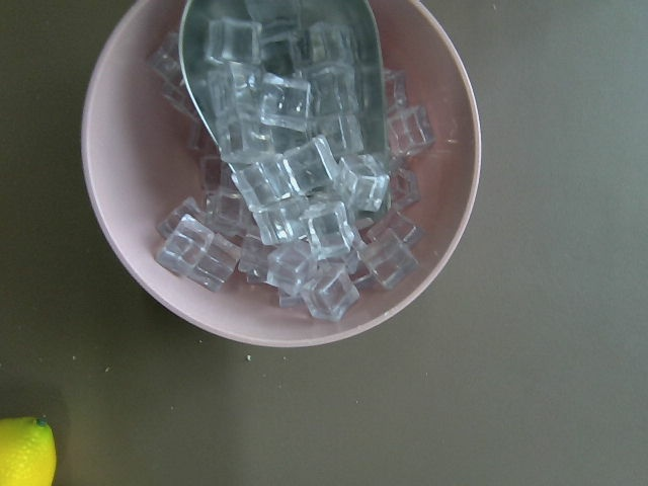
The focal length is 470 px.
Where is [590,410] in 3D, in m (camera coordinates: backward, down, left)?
(-0.350, 0.127, -0.199)

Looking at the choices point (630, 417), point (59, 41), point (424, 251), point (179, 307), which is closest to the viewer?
point (179, 307)

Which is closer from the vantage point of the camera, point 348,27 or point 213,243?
point 348,27

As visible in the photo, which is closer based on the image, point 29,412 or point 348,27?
point 348,27

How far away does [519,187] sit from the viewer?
0.342 meters

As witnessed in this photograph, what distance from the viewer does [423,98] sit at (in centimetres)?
27.9

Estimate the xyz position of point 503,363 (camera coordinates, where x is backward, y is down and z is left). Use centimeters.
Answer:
(-34.5, 9.0, -13.1)

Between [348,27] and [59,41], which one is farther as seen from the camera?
[59,41]

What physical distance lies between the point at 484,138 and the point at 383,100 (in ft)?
0.425

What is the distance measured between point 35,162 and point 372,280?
0.806 feet

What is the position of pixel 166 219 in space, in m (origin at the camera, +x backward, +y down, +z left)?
(-0.279, -0.013, 0.094)

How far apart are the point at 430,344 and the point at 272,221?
16.3 cm

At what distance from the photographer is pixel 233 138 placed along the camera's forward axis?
0.795 feet

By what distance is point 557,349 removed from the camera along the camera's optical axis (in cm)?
34.7

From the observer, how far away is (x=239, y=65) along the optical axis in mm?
240

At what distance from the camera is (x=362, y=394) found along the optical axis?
34.0 centimetres

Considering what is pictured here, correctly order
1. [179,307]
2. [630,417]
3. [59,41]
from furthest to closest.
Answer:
[630,417] > [59,41] > [179,307]

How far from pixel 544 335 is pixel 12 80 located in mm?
418

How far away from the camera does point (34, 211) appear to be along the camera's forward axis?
32.4cm

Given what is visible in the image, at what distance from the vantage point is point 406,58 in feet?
0.892

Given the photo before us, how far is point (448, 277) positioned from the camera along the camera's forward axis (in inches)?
13.42

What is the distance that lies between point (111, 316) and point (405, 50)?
26.1cm

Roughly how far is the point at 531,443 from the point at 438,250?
0.650 ft
